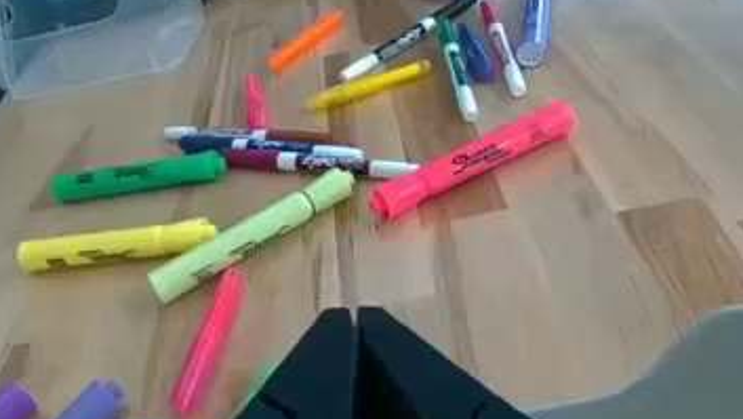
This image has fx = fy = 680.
How far away along the pointing direction is the pink marker at 209,342 from the gripper fingertips?
=> 0.175 m from the fingertips.
How big a vertical shift, in the gripper frame, aims the gripper at the pink marker at 209,342?
=> Estimate: 0.106 m down.
In the direction the gripper is pointing, how far off is the purple marker at 93,413?
=> It's 0.144 m.
In the wrist view, how should the gripper be shifted to sit in line with the purple marker at 93,413?
=> Roughly 0.097 m to the left and 0.123 m down.
How far is the fingertip position from the light green marker at 194,266?
=> 0.250 m from the fingertips.
